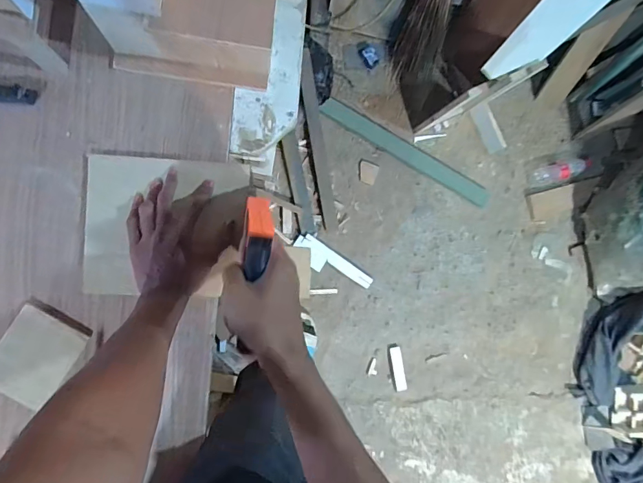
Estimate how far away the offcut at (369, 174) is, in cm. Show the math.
Edge pixels: (371, 162), (363, 182)
True span ~ 7.2 cm
Span in the image = sqrt((371 - 363)**2 + (182 - 162)**2) = 22 px
Focal length ~ 410 px
Distance from the camera = focal length * true span / span in the image = 410 * 7.2 / 22 = 134.2 cm
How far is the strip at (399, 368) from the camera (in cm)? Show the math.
Edge pixels: (393, 346), (401, 391)
True span ~ 15.4 cm
Span in the image = sqrt((401 - 393)**2 + (391 - 346)**2) = 46 px
Distance from the camera = focal length * true span / span in the image = 410 * 15.4 / 46 = 137.3 cm
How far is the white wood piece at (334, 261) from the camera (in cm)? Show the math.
Edge pixels: (296, 237), (368, 288)
True span ~ 28.7 cm
Span in the image = sqrt((368 - 296)**2 + (288 - 237)**2) = 88 px
Distance from the camera = focal length * true span / span in the image = 410 * 28.7 / 88 = 133.7 cm
